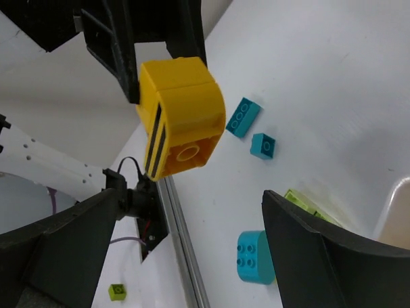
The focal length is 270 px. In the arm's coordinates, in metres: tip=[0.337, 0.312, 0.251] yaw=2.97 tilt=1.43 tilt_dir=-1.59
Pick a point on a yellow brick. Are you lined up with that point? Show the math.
Yellow brick: pixel (181, 111)
Spot straight below the gripper: (353, 246)
Error right in the picture: about 0.034 m (measured in the arm's xy plane; from this camera angle, the point appears left of the landing spot)
Error up in the picture: about 0.021 m
Picture right, in the arm's axes = (cos(yaw), sin(yaw)) = (cos(2.97), sin(2.97)) = (-0.985, 0.171)
Picture up, in the arm's axes = (-sin(yaw), cos(yaw)) = (-0.171, -0.985)
Move = error right * picture right + error up * picture up = 0.034 * (-0.985, 0.171) + 0.021 * (-0.171, -0.985) = (-0.037, -0.015) m
New position = tip + move = (0.337, 0.312) + (-0.037, -0.015) = (0.300, 0.297) m
Length of the move = sqrt((-0.037)^2 + (-0.015)^2) = 0.040 m
Lined up (within 0.02 m)? 0.040 >= 0.02, so no
